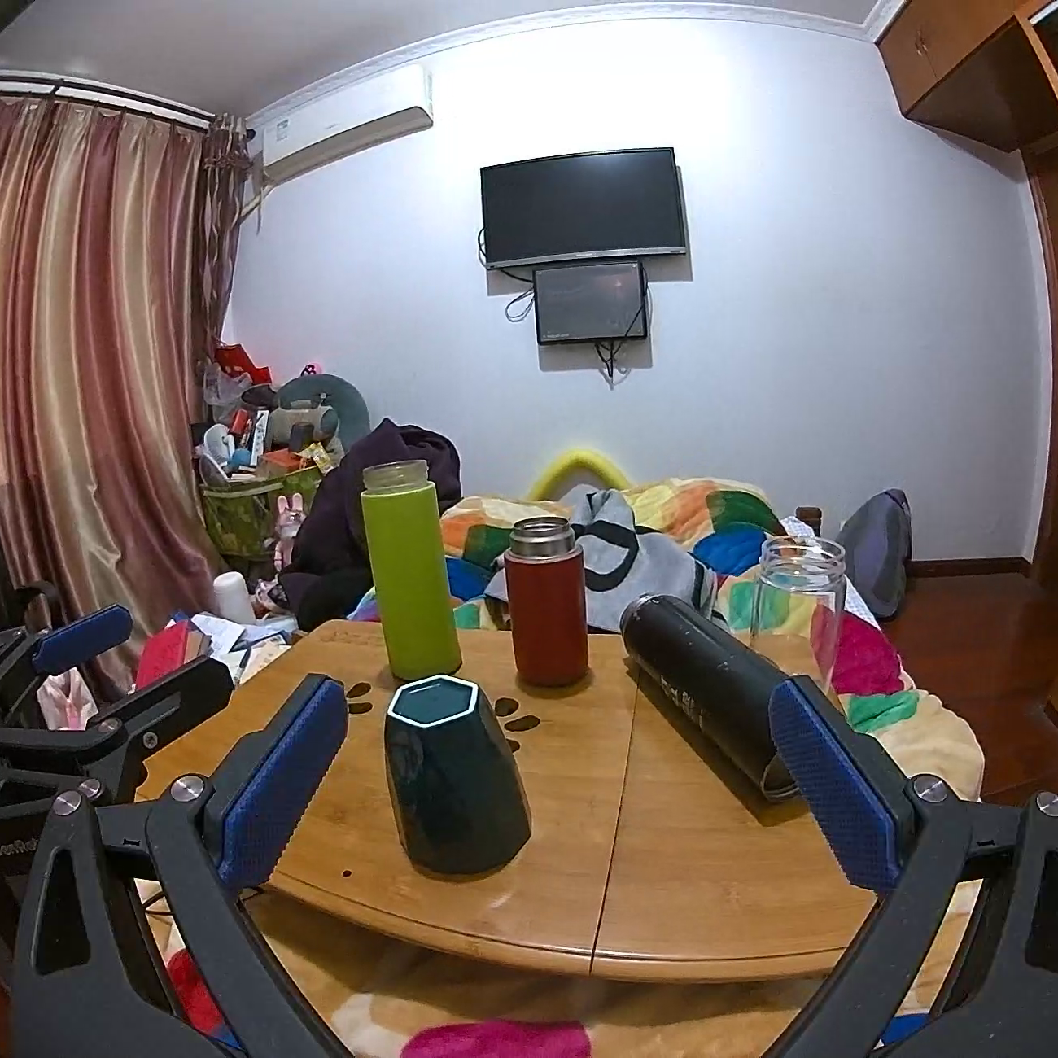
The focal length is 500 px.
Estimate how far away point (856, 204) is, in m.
1.384
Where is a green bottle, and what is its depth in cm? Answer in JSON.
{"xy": [400, 501], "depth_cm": 37.4}
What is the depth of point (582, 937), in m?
0.178
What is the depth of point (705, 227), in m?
1.560
